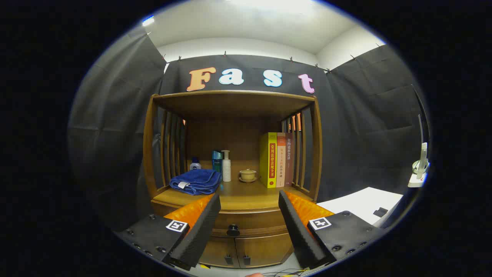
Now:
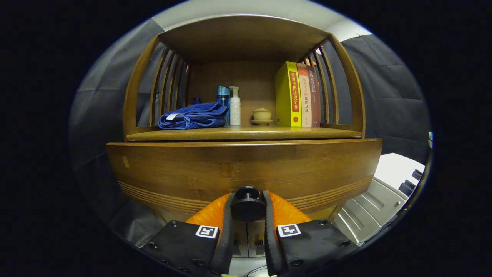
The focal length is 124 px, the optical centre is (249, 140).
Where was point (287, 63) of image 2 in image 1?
[269, 134]
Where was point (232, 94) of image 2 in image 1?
[224, 156]
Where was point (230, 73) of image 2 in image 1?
[222, 134]
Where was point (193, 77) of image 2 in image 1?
[190, 134]
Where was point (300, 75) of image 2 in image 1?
[278, 146]
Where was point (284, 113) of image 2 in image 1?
[264, 174]
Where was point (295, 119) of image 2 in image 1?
[271, 183]
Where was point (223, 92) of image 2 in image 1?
[216, 156]
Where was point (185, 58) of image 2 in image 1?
[182, 116]
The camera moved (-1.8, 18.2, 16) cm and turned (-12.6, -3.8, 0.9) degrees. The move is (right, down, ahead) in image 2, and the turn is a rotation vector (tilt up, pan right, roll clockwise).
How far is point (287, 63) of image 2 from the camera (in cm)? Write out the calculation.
In image 1: (269, 134)
Lens distortion: too large to triangulate
Depth ≈ 35.7 cm
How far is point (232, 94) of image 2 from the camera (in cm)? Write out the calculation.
In image 1: (224, 156)
Lens distortion: too large to triangulate
Depth ≈ 49.8 cm
